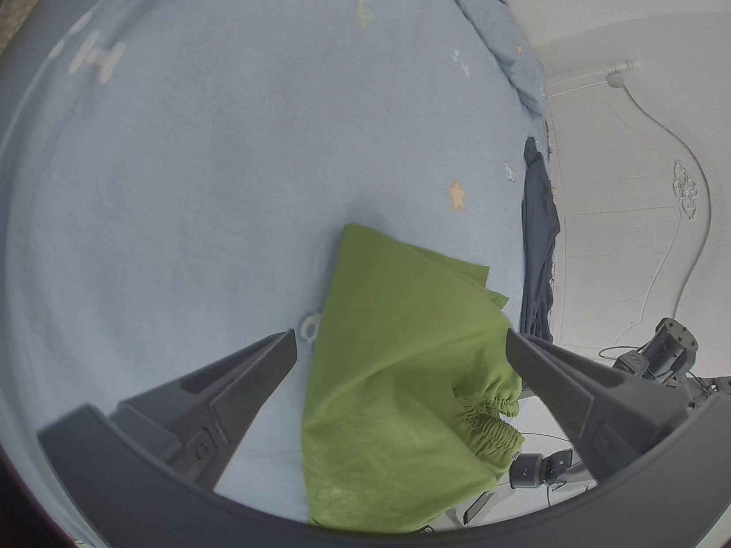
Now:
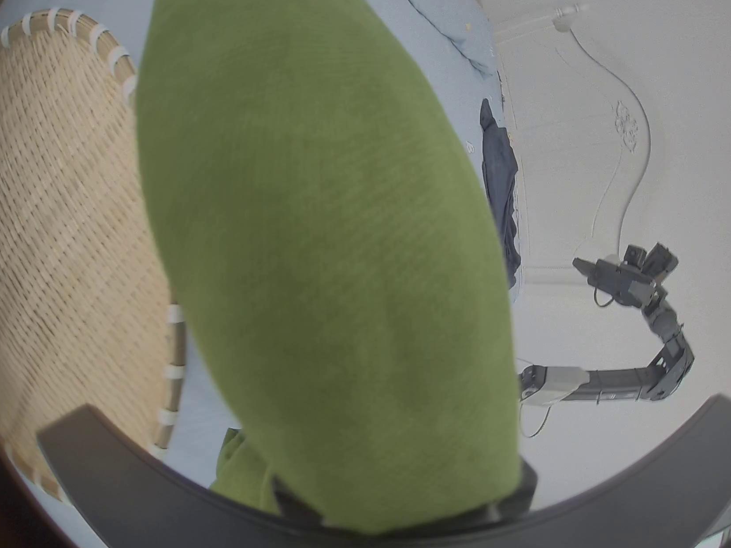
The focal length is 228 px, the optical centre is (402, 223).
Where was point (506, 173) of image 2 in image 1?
[546, 229]
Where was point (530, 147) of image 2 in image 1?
[576, 207]
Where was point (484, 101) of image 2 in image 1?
[530, 138]
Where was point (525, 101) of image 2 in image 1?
[574, 156]
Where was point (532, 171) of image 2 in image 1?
[577, 235]
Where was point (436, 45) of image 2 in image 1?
[481, 51]
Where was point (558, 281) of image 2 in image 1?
hidden
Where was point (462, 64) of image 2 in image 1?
[509, 88]
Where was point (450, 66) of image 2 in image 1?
[494, 78]
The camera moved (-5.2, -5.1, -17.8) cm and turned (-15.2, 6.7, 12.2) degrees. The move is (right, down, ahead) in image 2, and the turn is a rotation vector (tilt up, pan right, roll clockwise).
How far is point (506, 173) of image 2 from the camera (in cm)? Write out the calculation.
In image 1: (546, 229)
Lens distortion: too large to triangulate
Estimated depth: about 88.1 cm
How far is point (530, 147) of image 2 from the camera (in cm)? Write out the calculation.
In image 1: (576, 207)
Lens distortion: too large to triangulate
Estimated depth: about 97.4 cm
